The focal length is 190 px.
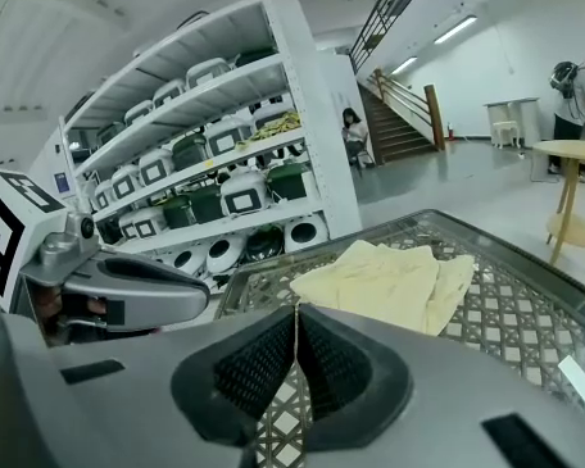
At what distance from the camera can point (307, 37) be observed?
999mm

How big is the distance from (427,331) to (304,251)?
0.373 meters

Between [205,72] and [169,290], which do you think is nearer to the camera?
[169,290]

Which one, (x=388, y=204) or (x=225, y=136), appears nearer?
(x=225, y=136)

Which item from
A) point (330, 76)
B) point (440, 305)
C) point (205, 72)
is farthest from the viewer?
point (330, 76)

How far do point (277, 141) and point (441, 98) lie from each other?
5.142m

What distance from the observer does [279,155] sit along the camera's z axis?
5.280ft

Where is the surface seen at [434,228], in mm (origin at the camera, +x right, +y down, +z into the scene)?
(368, -6, 438)

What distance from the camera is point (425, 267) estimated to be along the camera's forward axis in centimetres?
30.2

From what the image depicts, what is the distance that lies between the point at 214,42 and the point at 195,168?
93.4cm

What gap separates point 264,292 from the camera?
44.8cm

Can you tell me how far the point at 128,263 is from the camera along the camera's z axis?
0.496 ft

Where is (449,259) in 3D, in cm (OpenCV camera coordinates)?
(32.4, 6.1, 33.8)

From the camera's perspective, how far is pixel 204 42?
2.889 feet

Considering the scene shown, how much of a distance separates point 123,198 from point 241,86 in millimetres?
1159

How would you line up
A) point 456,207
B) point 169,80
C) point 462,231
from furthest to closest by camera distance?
point 456,207
point 169,80
point 462,231

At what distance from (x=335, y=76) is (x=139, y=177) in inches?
132.68

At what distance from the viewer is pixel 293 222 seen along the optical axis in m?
1.456

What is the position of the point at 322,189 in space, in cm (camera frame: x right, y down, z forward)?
(17.0, -25.1, 106.1)

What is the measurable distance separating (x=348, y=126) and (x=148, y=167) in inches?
115.04

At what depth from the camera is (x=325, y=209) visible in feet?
3.658

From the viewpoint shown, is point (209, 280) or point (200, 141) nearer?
point (200, 141)

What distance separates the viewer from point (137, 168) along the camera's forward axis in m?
1.238
